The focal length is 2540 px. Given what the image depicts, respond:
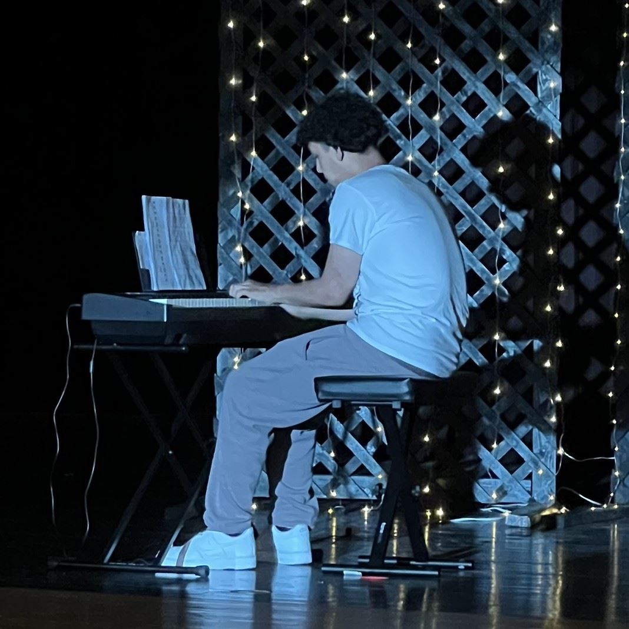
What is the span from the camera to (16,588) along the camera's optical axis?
17.4 ft

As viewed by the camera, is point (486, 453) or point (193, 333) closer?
point (193, 333)

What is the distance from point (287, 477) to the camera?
6078 millimetres

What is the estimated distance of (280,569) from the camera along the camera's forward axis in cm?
584

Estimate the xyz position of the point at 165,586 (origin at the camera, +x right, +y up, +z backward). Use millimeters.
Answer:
(-317, -581, -5414)

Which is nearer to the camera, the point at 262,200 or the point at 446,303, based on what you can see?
the point at 446,303

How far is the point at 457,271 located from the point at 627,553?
0.96 metres

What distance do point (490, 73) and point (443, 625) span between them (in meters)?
3.49

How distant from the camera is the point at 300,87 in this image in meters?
7.86

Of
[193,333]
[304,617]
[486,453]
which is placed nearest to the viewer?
[304,617]

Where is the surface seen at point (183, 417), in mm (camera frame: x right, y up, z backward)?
(-325, -256, -6301)

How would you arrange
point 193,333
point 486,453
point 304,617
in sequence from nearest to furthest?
point 304,617 < point 193,333 < point 486,453

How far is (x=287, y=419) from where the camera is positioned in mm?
5785

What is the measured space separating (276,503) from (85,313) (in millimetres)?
706

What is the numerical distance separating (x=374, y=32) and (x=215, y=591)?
2878 millimetres

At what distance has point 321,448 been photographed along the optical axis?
26.1ft

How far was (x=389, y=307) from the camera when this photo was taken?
18.8 ft

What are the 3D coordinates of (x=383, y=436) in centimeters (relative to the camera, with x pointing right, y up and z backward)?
(22, -38, -796)

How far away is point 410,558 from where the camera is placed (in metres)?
5.84

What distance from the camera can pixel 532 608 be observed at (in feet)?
16.3

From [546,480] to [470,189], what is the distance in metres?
1.33

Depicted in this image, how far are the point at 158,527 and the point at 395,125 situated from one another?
4.88 feet
